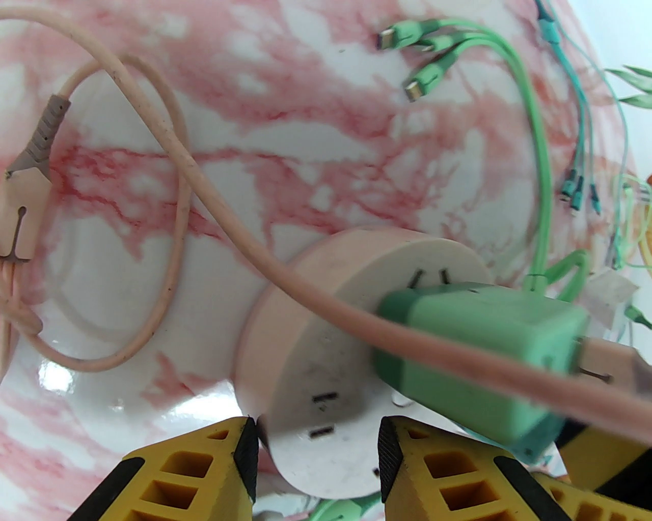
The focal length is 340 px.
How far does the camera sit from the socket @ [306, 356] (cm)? Depth: 8.2cm.
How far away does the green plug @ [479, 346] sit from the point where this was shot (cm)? The green plug @ [479, 346] sits about 6.2cm away.
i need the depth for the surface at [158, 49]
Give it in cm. The camera is 7.4cm from the surface at [158, 49].
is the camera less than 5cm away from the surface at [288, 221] no
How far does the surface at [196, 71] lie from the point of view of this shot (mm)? It's 81mm away.
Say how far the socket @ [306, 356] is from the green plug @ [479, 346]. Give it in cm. It's about 4.1cm.
